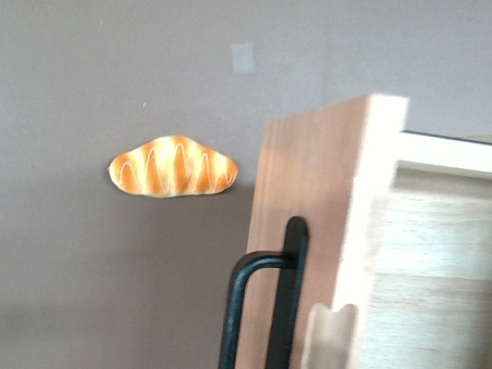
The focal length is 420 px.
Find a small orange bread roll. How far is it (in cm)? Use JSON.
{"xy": [171, 165], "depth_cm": 42.7}
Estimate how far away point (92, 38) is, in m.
0.425
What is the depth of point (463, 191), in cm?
28.9
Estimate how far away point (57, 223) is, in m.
0.454
